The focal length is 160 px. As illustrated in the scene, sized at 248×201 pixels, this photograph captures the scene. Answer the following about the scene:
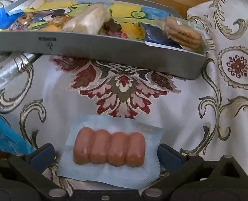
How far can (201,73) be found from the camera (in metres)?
0.184

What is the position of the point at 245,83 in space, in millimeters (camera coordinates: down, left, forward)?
(-23, -160, 171)

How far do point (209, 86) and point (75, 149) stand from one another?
15.3cm

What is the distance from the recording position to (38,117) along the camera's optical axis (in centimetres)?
14.2

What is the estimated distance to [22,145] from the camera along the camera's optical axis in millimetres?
133

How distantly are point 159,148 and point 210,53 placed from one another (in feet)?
0.464

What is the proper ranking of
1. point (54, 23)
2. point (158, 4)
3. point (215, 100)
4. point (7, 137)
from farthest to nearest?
1. point (158, 4)
2. point (54, 23)
3. point (215, 100)
4. point (7, 137)

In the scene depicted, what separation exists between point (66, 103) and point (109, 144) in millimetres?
60

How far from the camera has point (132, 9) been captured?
0.338 m

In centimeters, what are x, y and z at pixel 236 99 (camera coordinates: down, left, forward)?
(-0.3, -13.8, 16.5)

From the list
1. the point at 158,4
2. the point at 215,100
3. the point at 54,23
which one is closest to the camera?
the point at 215,100

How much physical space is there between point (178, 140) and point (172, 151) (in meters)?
0.036

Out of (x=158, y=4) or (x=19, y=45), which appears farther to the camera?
(x=158, y=4)

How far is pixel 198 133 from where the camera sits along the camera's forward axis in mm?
147

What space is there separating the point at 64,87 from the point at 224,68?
0.705ft

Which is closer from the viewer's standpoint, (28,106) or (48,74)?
(28,106)

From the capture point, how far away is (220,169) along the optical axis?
6.8 cm

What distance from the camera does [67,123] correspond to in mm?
147

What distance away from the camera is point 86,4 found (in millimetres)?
334

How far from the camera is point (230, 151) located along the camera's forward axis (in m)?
0.134

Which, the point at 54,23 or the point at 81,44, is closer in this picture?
the point at 81,44

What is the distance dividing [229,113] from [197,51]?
0.079 metres

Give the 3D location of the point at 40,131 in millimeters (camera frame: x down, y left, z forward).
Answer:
(29, 79, 139)
